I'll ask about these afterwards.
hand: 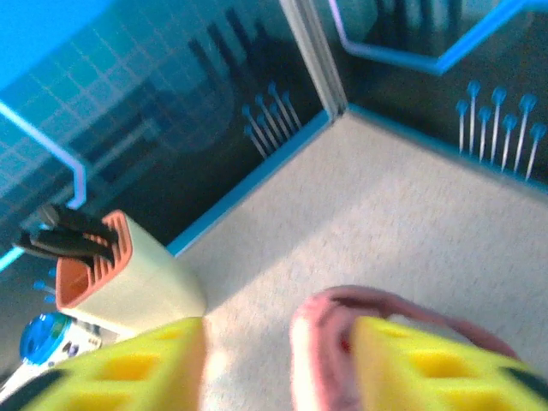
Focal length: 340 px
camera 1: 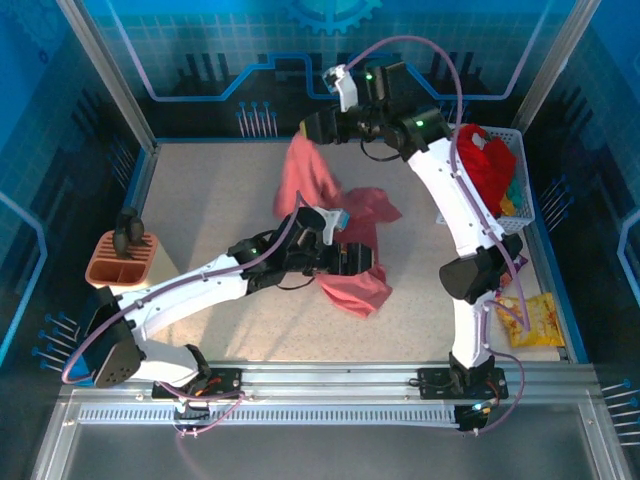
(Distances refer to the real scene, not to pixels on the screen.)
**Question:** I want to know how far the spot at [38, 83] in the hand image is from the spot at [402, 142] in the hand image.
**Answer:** Approximately 61.6 cm

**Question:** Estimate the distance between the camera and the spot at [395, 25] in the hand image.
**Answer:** Approximately 50.4 cm

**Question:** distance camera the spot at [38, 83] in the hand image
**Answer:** Approximately 49.6 cm

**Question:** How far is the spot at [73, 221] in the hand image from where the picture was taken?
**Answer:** Approximately 41.1 cm

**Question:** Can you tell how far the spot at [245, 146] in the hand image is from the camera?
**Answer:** Approximately 74.2 cm

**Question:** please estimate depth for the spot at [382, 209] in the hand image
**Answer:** Approximately 56.7 cm

